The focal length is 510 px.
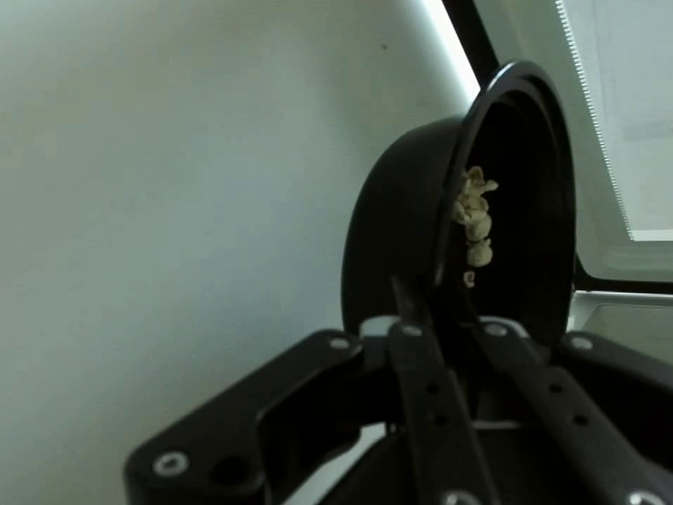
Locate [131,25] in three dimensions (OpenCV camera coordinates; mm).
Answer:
(-82, -90, 204)

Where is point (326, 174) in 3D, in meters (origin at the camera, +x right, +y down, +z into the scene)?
(-0.006, -0.044, 0.289)

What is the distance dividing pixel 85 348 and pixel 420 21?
288mm

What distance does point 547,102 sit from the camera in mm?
232

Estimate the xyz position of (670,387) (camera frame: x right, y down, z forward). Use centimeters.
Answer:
(6.7, 2.7, 10.4)

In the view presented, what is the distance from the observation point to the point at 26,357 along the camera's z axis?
18.1 cm

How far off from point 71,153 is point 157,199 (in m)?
0.037

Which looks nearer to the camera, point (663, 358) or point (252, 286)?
point (252, 286)

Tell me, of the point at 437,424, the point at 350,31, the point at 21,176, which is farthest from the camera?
the point at 350,31

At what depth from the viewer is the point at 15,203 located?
177mm

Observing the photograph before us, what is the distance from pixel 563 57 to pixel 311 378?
13.07 inches

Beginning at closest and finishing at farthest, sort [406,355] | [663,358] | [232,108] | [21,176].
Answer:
[406,355]
[21,176]
[232,108]
[663,358]

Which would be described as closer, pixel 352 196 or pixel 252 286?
pixel 252 286

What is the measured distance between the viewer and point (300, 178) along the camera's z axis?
0.275 m

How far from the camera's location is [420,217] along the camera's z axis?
0.170 meters

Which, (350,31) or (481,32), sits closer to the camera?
(350,31)

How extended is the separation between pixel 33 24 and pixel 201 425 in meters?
0.162

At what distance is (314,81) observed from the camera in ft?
0.917

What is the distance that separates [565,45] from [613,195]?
0.462 ft

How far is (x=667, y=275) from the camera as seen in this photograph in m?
0.451

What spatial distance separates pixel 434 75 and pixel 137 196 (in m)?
0.238

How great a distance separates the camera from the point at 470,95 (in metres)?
0.384

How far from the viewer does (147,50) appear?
21.0 centimetres
